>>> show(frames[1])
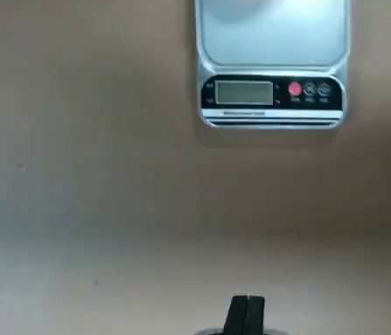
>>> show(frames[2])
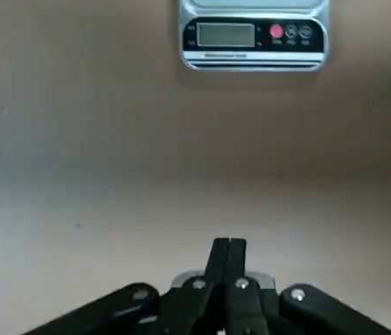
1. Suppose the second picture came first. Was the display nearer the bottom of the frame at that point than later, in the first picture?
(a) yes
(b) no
(b)
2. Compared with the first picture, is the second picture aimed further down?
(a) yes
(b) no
(a)
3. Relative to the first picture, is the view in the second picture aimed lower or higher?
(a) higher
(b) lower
(b)
